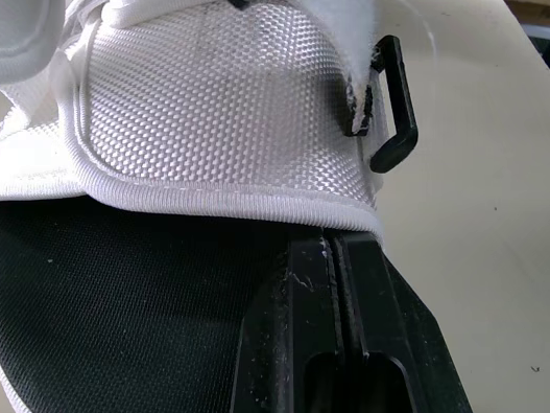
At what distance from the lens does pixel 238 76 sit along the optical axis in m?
0.092

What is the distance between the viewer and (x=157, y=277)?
0.323 ft

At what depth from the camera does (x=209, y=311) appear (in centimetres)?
9.3

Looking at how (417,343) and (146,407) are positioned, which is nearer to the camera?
(417,343)

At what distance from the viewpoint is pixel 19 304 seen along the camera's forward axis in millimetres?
97

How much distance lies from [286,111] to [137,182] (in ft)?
0.114

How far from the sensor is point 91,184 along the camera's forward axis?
0.282ft

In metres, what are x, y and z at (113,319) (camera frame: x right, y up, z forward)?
(-0.037, -0.026, 0.094)

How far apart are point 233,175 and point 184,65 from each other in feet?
0.107

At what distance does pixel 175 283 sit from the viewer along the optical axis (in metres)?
0.097

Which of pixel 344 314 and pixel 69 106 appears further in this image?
pixel 69 106

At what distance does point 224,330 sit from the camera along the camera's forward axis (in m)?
0.090

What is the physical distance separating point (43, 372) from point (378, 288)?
0.240ft

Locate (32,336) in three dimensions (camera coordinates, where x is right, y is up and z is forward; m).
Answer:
(-0.054, -0.029, 0.093)

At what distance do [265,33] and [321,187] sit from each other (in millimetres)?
40

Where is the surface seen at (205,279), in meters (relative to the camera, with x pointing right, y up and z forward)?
(-0.016, -0.017, 0.097)

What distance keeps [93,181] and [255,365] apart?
52 millimetres

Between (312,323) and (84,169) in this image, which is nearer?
(312,323)

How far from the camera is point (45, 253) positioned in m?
0.105

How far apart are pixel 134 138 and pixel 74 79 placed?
0.029m

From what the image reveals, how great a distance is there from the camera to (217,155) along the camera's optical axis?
83mm
